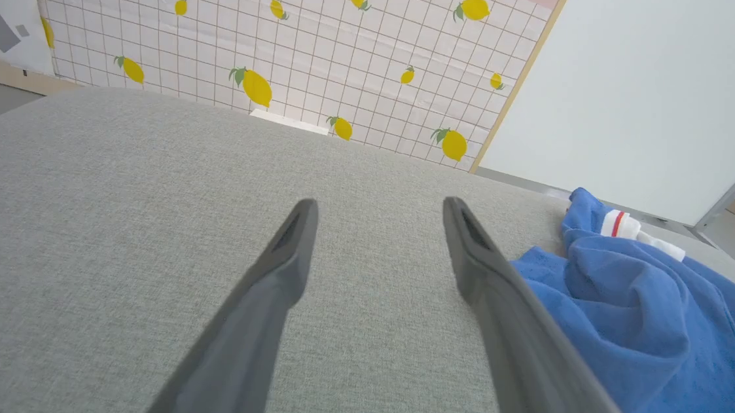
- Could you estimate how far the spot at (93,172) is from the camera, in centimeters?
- 24.5 cm
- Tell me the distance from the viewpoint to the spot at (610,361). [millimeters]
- 199 mm
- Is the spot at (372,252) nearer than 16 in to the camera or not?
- yes
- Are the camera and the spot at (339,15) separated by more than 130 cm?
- no
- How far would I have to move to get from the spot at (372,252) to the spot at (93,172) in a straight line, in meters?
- 0.231 m
